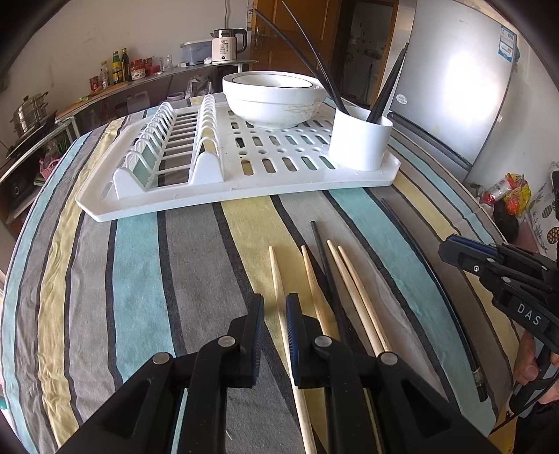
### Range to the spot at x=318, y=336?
Around 80 mm.

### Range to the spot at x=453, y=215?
Around 220 mm.

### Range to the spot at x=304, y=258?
Around 158 mm.

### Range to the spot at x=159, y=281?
Around 135 mm.

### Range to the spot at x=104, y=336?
Around 103 mm.

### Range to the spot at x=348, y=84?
Around 2643 mm.

